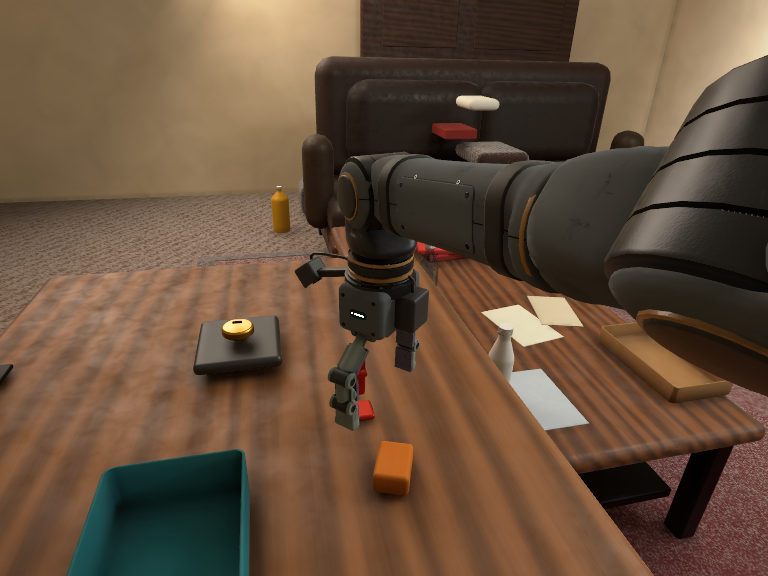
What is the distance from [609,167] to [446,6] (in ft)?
14.401

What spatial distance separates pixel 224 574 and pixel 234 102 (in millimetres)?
4138

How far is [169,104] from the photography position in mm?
3915

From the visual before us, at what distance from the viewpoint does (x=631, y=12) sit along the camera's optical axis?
444.9 centimetres

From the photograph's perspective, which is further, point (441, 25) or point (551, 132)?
point (441, 25)

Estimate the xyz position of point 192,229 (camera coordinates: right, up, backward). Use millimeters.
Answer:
(-1359, 415, -3499)

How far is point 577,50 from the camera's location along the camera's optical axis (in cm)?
448.5

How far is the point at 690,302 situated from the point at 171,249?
11.007 ft

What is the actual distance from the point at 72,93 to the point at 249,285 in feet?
12.405

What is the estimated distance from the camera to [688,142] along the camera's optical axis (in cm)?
15.4

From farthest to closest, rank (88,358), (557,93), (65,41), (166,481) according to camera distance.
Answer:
(65,41), (557,93), (88,358), (166,481)

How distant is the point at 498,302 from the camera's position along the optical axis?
5.495ft

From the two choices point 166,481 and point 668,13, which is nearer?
point 166,481

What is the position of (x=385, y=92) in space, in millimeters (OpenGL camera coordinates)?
(9, 1165, -2938)

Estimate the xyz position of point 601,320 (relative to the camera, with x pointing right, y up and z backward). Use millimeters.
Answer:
(697, -104, -1581)

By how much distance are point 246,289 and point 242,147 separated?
11.755 feet

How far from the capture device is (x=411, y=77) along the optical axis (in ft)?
9.989

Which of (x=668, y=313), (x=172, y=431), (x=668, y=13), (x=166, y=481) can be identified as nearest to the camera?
(x=668, y=313)

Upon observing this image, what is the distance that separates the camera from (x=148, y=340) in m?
0.768

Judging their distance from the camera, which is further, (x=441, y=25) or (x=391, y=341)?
(x=441, y=25)

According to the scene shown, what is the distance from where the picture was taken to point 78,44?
3.611 m

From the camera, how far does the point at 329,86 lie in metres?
2.965

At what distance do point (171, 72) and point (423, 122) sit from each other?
2143 millimetres
